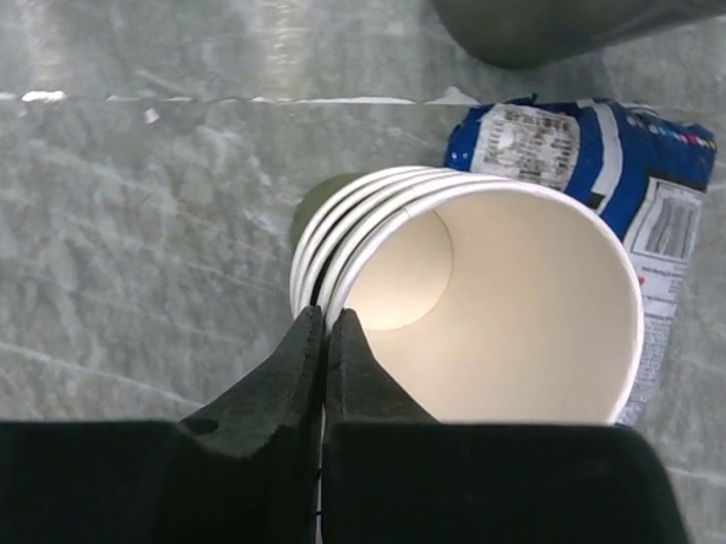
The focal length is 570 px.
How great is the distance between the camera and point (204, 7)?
10.95 inches

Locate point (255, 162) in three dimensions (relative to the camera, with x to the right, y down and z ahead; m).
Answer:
(-0.057, -0.058, 0.299)

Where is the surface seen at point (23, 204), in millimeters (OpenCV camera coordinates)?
(-172, -34, 281)

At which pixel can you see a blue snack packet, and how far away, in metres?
(599, 161), 0.277 metres

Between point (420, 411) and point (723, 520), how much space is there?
44.1 cm

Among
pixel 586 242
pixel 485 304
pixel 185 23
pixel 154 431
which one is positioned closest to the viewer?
pixel 154 431

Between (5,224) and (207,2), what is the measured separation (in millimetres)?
152

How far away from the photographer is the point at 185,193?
0.969ft

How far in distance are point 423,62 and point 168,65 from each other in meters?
0.133

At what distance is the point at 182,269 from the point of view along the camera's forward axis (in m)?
0.303

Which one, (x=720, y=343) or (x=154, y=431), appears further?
(x=720, y=343)

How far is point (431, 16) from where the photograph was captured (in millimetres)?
300

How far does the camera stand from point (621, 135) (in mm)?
279

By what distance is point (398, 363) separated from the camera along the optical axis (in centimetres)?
21.5

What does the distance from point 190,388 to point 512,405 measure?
0.666 feet

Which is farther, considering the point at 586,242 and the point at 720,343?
the point at 720,343

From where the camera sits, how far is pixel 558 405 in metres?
0.166

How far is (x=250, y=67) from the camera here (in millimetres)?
288
